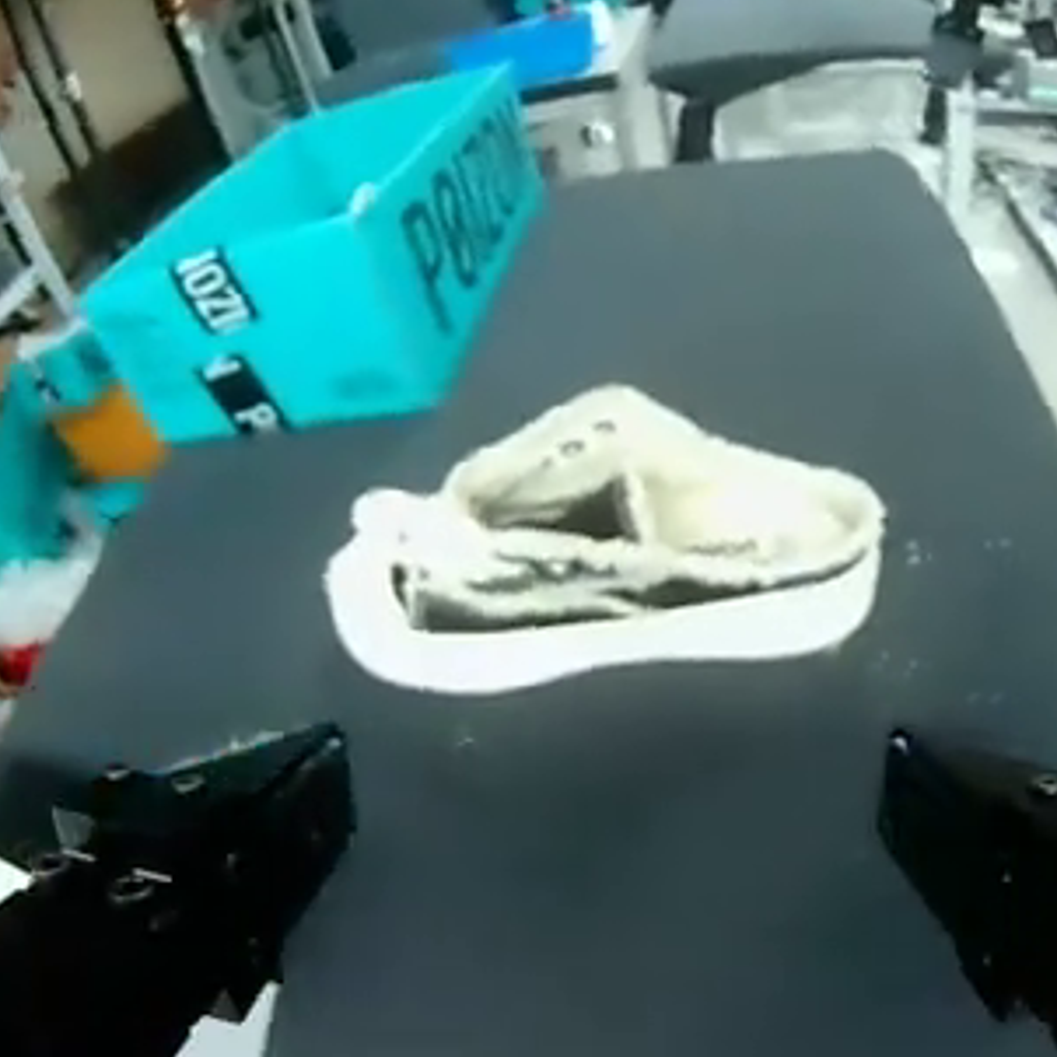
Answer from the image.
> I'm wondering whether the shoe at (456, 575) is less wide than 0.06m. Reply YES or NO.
NO.
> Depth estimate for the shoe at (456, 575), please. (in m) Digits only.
0.310
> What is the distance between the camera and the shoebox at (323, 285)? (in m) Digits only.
0.446
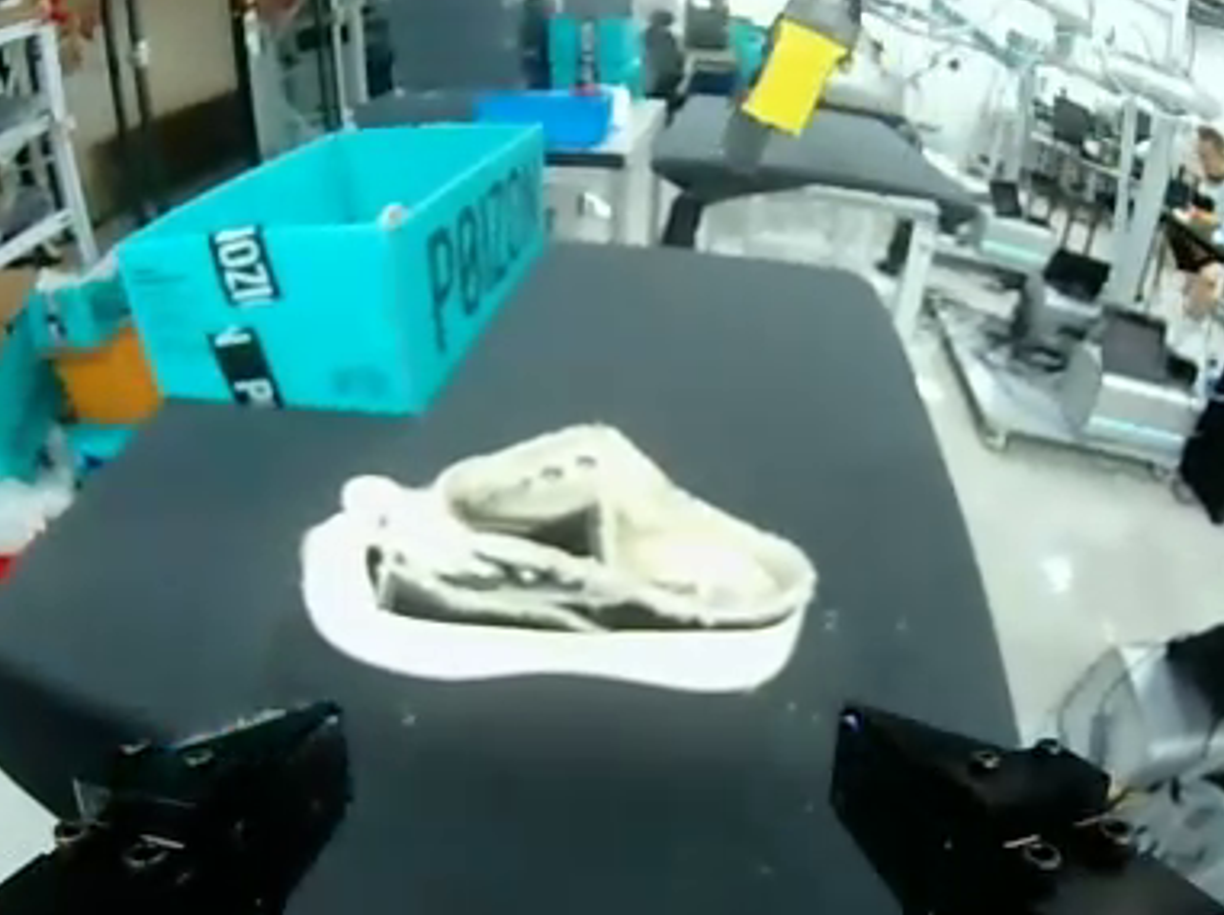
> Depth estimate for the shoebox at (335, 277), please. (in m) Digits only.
0.447
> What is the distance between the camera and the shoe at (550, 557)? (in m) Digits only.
0.274
